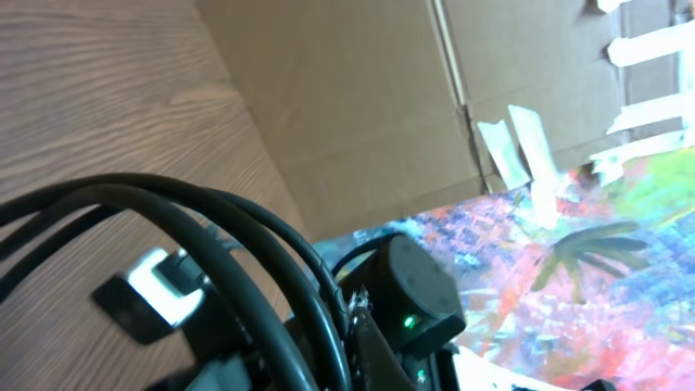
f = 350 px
Estimate the true distance between the spot at pixel (615, 358) and the spot at pixel (555, 362).
(A) 30.6 cm (B) 8.8 cm (C) 16.4 cm (D) 57.3 cm
Answer: C
Estimate the true distance between the spot at pixel (542, 104) and the spot at pixel (375, 29).
(A) 8.9 cm (B) 4.3 cm (C) 18.3 cm (D) 37.9 cm
Answer: D
Estimate the true distance between the spot at pixel (19, 74) and the spot at pixel (659, 197).
(A) 182.7 cm (B) 112.6 cm
Answer: B
